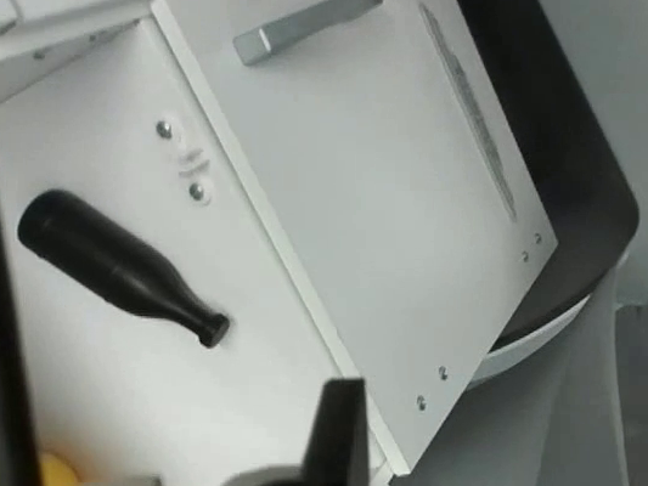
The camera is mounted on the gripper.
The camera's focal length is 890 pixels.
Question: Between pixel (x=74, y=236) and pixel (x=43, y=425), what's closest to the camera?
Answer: Pixel (x=74, y=236)

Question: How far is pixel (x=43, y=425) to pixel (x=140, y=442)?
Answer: 2.8 in

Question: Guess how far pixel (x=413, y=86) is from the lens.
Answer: 21.6 in

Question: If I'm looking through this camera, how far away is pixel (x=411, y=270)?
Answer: 19.6 in

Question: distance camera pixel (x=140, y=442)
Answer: 20.5 in

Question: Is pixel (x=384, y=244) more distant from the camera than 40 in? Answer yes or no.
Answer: No

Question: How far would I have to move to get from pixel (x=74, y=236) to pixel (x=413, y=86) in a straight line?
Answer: 8.6 in

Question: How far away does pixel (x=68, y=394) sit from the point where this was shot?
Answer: 21.1 in

